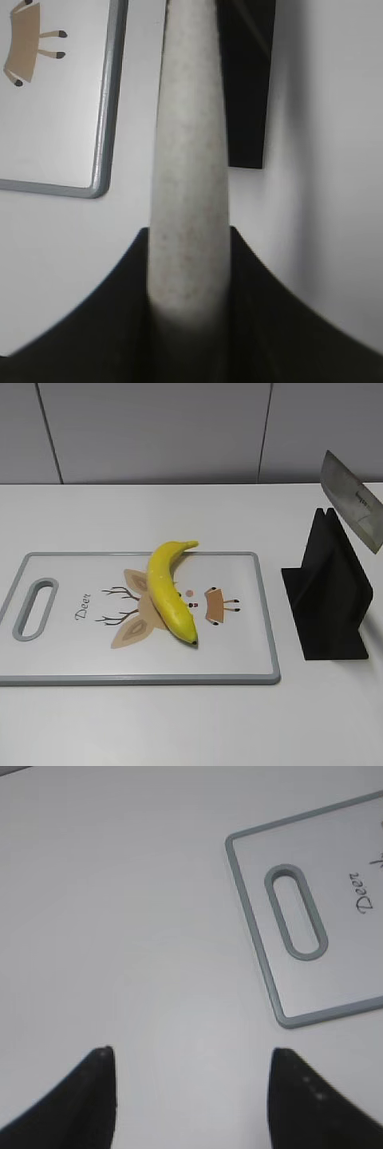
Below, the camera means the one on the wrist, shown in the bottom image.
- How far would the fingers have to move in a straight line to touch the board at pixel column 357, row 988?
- 31.5 centimetres
